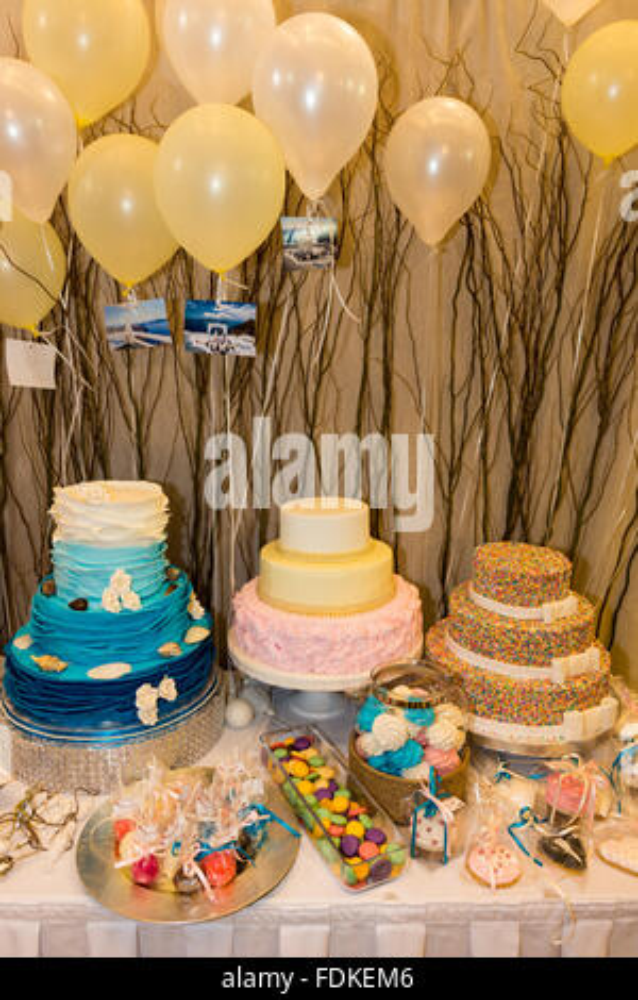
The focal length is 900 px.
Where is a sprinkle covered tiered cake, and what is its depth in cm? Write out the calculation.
Position in the image: (526, 650)
Edge pixels: (483, 545), (564, 743)
Apparent size = sqrt((564 - 483)^2 + (743 - 545)^2) = 214 px
Actual size ≈ 36.8 cm
Distance = focal length * actual size / apparent size = 900 * 36.8 / 214 = 154.8 cm
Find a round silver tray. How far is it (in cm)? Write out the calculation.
Position in the image: (175, 903)
Edge pixels: (81, 877), (290, 869)
Apparent size = sqrt((290 - 81)^2 + (877 - 869)^2) = 209 px
Actual size ≈ 30.2 cm
Distance = focal length * actual size / apparent size = 900 * 30.2 / 209 = 130.0 cm
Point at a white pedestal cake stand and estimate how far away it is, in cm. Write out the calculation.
Position in the image: (307, 690)
Edge pixels: (234, 664), (356, 701)
Apparent size = sqrt((356 - 234)^2 + (701 - 664)^2) = 127 px
Actual size ≈ 24.2 cm
Distance = focal length * actual size / apparent size = 900 * 24.2 / 127 = 171.5 cm
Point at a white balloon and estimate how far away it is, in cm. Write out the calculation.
Position in the image: (317, 96)
Edge pixels: (313, 13), (320, 196)
Apparent size = sqrt((320 - 313)^2 + (196 - 13)^2) = 183 px
Actual size ≈ 28.6 cm
Distance = focal length * actual size / apparent size = 900 * 28.6 / 183 = 140.7 cm
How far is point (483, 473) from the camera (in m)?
1.965
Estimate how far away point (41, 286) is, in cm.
160.2
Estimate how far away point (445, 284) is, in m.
1.873
